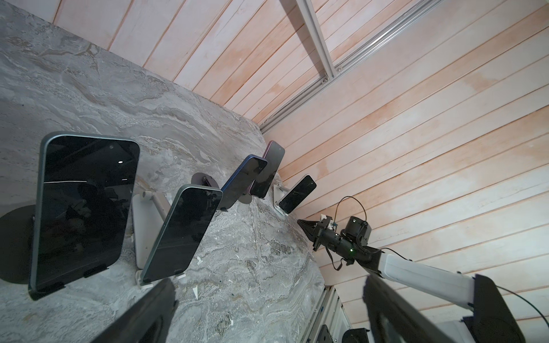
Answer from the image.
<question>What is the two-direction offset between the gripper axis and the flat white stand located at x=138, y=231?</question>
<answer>Move 193 millimetres to the left and 111 millimetres down.</answer>
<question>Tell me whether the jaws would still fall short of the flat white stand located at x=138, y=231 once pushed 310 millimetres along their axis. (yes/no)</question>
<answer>no</answer>
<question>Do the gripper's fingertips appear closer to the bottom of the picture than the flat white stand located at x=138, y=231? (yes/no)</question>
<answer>Yes.</answer>
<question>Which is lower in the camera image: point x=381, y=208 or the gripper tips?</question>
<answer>In the camera image, the gripper tips appear lower than point x=381, y=208.</answer>
